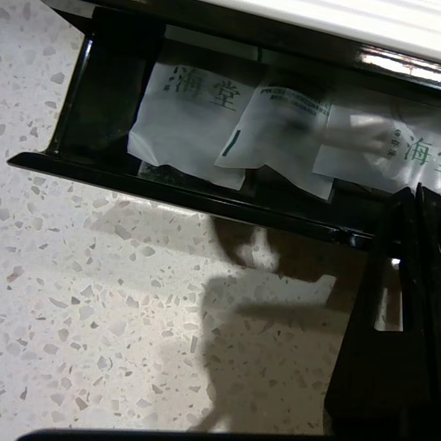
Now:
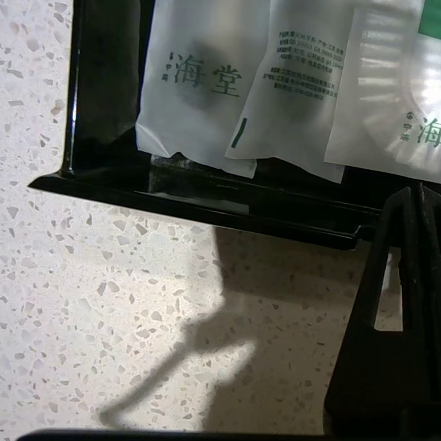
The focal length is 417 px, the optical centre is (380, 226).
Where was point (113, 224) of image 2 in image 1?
[49, 399]
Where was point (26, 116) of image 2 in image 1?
out of view
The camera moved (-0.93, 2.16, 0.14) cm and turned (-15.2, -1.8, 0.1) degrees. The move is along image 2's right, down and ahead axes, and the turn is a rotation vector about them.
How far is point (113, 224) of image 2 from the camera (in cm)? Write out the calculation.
In image 1: (49, 399)
Lens distortion: small
Corrected for the turn = (49, 399) rotated by (15.2, 1.8, -0.1) degrees = (91, 278)
Parallax in y = 278 - 224 = 54 px
Pixels from centre = 278 - 226 = 52 px
Depth = (focal length · move down - pixels from centre · move ahead) / parallax = (417 · 2.16 - 52 · 0.14) / 54 = (900.72 - 7.28) / 54 = 893.44 / 54 = 16.5 cm
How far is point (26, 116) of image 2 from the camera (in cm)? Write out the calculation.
In image 1: out of view, so can't triangulate
Estimated depth ≈ 15.4 cm
